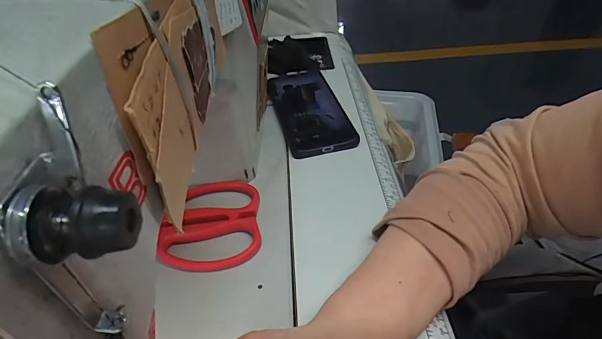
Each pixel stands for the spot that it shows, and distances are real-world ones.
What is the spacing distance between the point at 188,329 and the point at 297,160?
0.656 feet

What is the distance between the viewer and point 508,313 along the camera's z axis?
1.349 ft

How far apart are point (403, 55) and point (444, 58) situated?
0.237 metres

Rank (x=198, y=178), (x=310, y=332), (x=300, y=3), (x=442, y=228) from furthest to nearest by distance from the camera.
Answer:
(x=300, y=3), (x=198, y=178), (x=442, y=228), (x=310, y=332)

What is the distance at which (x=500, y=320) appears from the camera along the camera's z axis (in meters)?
0.402

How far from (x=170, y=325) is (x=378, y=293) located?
148 millimetres

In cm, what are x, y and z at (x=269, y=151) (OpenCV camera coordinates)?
(-3.4, -2.0, 41.1)

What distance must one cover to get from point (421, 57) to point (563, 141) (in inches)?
83.22

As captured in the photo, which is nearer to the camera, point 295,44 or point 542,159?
point 542,159

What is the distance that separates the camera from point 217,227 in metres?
0.326

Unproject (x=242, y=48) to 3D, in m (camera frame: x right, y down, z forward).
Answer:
(-0.045, -0.093, 0.290)

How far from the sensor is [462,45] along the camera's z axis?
2.212m

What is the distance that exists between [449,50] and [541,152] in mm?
2136

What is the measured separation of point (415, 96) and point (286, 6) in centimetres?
68.8

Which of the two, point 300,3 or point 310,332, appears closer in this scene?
point 310,332

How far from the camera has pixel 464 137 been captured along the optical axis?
35.98 inches

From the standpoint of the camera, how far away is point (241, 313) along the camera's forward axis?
280 mm

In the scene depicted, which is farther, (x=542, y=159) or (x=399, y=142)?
(x=399, y=142)

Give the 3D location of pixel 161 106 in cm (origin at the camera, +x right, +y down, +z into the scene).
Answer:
(-5.2, -2.3, 13.9)

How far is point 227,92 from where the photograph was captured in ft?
0.994

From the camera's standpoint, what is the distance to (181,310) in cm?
27.7

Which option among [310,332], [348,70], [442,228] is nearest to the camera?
[310,332]

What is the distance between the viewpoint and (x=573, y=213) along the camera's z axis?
0.871 feet
